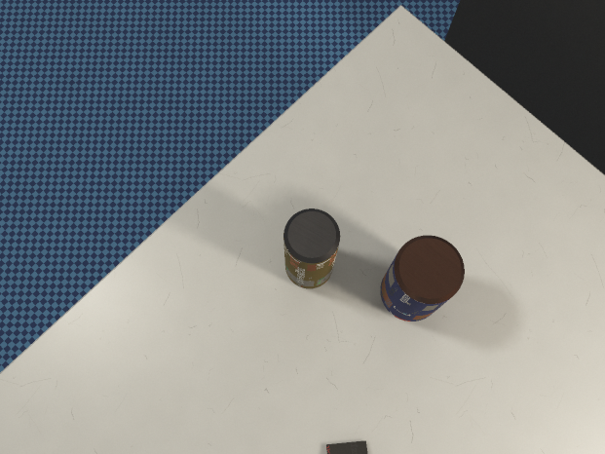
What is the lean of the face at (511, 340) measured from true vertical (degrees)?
90 deg

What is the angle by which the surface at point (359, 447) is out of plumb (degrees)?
75 deg

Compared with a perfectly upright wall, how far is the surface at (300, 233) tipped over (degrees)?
90 deg

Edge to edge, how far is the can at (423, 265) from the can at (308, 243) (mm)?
55mm

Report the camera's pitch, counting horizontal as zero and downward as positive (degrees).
74 deg

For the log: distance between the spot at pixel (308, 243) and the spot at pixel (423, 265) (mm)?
110mm

